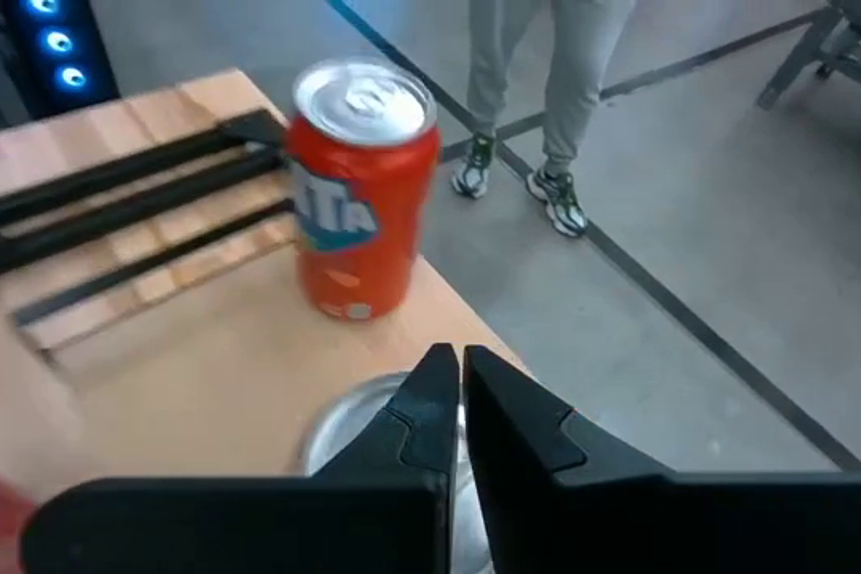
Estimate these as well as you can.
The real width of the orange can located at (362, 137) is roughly 6 cm.
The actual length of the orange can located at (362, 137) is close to 13 cm.
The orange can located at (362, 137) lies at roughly 20 cm from the camera.
